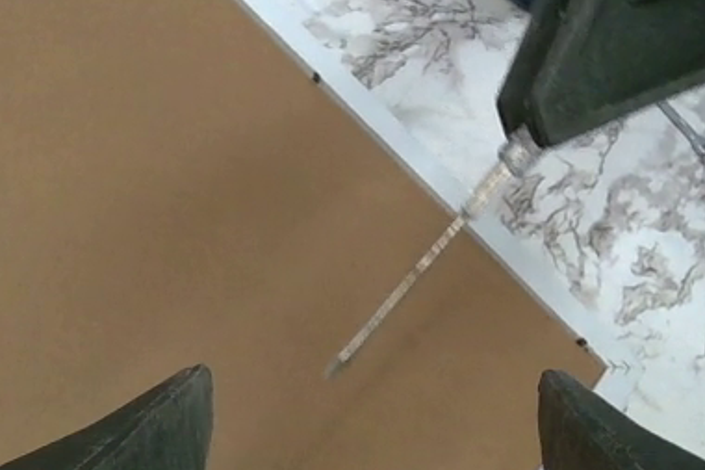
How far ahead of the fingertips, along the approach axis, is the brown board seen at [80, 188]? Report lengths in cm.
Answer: 14.3 cm.
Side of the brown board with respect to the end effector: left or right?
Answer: Left.
